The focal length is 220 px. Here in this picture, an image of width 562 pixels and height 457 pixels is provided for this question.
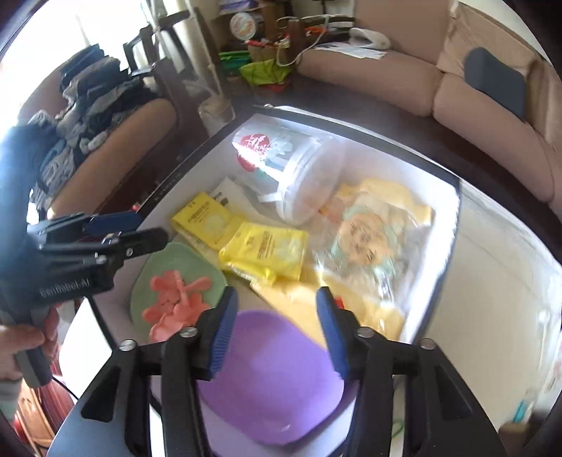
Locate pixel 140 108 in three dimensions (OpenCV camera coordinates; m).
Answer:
(-0.440, -0.406, 0.516)

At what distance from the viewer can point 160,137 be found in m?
0.621

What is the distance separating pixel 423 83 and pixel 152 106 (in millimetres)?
887

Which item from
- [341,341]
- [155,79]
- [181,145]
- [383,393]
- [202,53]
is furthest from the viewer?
[202,53]

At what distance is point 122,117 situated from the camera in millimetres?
493

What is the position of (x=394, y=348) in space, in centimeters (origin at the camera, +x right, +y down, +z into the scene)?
(4.6, 4.5, 6.6)

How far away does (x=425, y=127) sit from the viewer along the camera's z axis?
554 millimetres

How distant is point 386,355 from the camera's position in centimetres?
5.9

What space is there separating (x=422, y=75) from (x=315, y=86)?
1.508ft

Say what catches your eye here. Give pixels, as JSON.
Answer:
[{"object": "tray", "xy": [453, 225]}, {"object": "purple plate", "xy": [270, 383]}]

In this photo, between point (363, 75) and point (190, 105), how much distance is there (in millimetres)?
633

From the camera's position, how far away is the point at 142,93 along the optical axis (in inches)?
20.63

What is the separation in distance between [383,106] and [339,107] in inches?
8.02

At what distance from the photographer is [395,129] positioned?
2.131 feet

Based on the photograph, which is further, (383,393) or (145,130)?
(145,130)

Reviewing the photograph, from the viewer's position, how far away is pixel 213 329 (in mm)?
82

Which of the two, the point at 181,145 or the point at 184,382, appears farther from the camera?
the point at 181,145

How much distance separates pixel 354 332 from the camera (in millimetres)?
77
